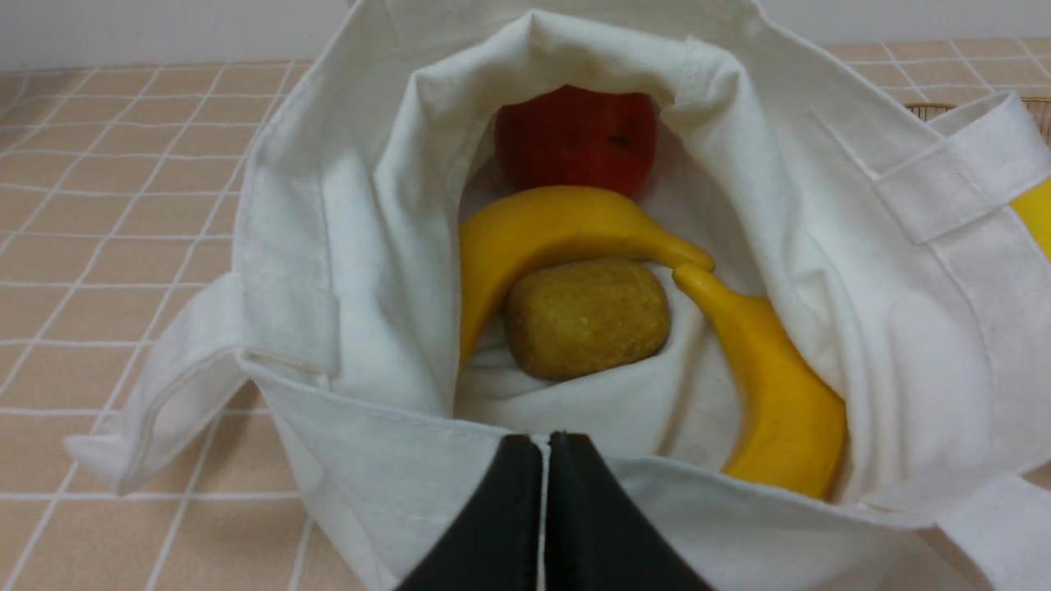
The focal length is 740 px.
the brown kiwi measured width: 46 mm.
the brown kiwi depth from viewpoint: 291 mm.
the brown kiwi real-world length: 68 mm.
